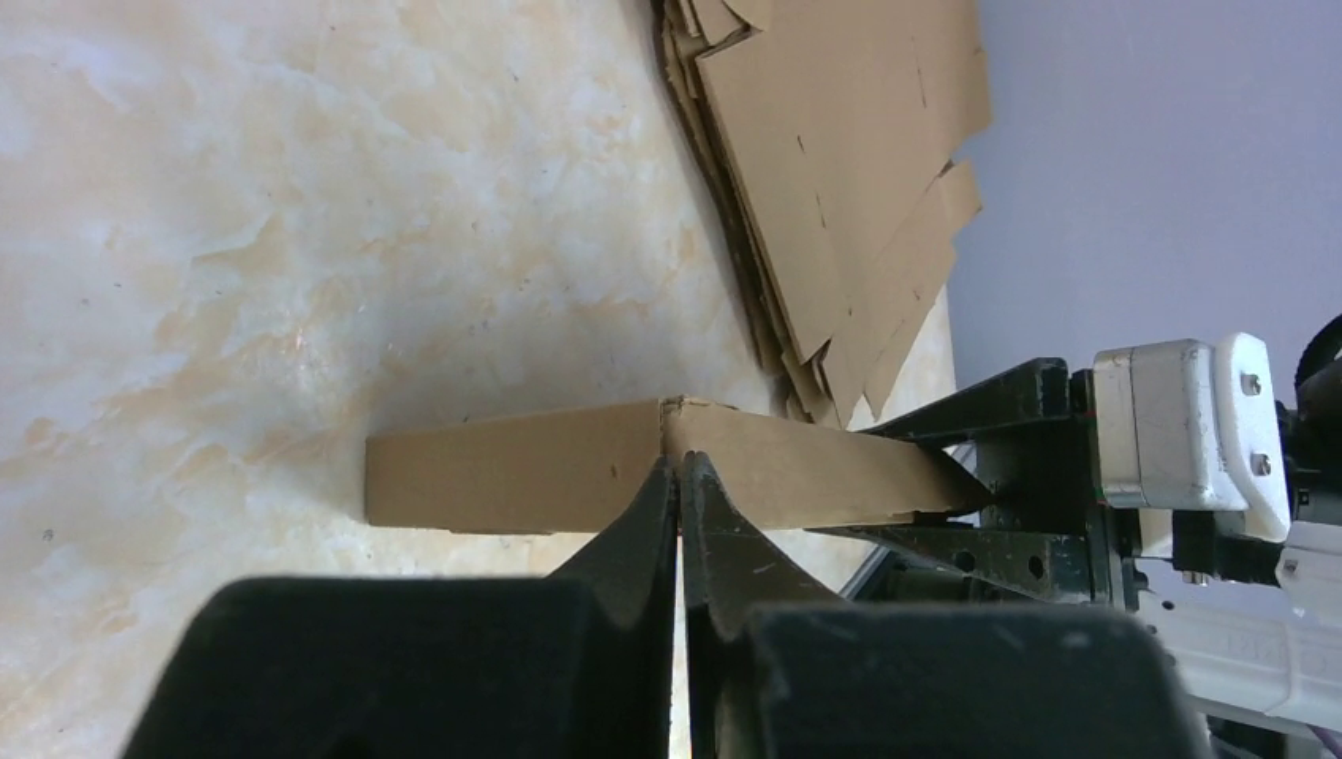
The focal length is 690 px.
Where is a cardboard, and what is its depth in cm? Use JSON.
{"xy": [500, 475], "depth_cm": 19.0}
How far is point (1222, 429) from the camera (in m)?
0.163
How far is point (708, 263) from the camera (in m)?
0.387
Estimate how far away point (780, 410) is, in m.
0.448
